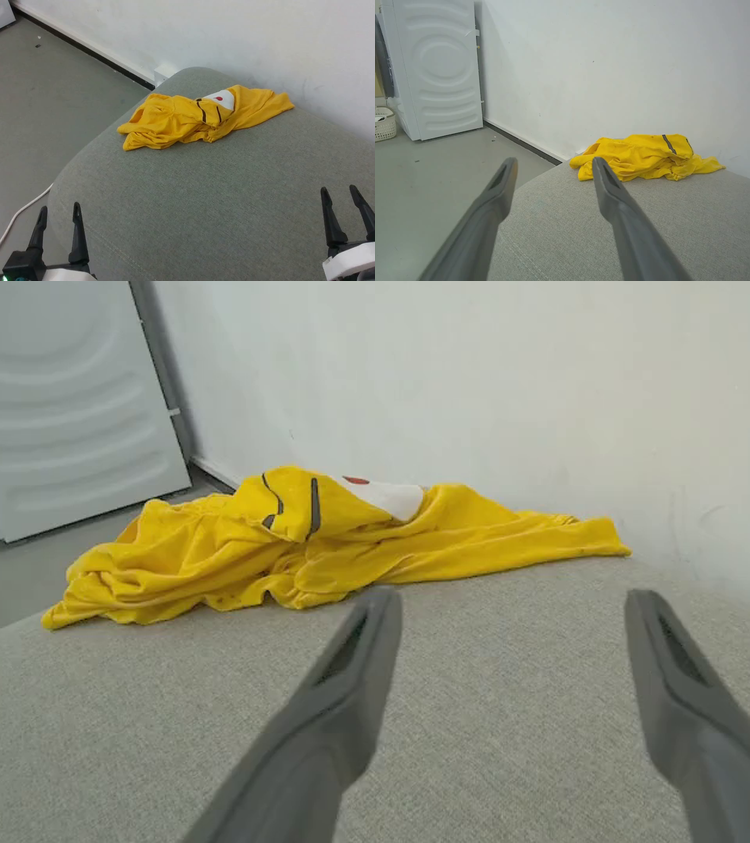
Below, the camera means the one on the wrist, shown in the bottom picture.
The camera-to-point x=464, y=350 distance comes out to 670 mm.
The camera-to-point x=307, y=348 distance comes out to 991 mm.
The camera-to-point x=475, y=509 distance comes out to 480 mm.
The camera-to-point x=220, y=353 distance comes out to 1350 mm.
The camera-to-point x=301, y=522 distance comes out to 378 mm.
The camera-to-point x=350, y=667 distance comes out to 95 mm.
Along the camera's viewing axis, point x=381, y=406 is 871 mm out.
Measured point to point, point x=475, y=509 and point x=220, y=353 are 1043 mm apart.
